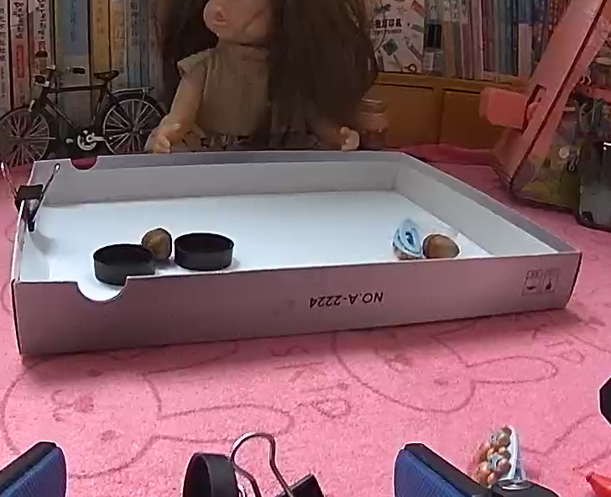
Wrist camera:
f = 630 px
distance from camera to the doll at column 264, row 49?
[A] 51.8 centimeters [B] 11.7 centimeters [C] 5.5 centimeters [D] 24.6 centimeters
A
Depth check: which is nearer the camera, the nut at column 157, row 244 or the white shallow box at column 298, row 306?
[A] the nut [B] the white shallow box
B
I need to know if the pink toy house at column 608, row 83 is closer than 30 centimeters to the camera.
[A] Yes [B] No
B
Find the depth of the small patterned clip at column 495, row 457.
[A] 90.4 centimeters [B] 32.8 centimeters [C] 54.5 centimeters [D] 19.8 centimeters
D
